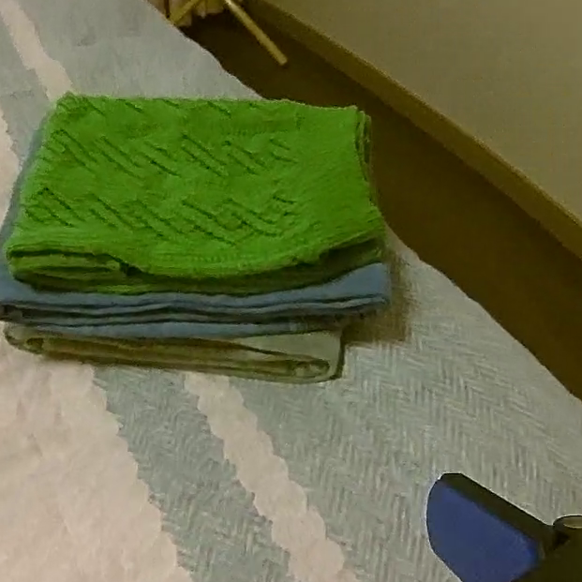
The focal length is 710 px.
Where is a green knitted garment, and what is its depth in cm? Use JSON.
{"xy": [137, 193], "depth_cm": 55.2}
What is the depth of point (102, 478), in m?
0.52
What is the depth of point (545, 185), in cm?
146.0
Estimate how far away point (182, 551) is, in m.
0.47
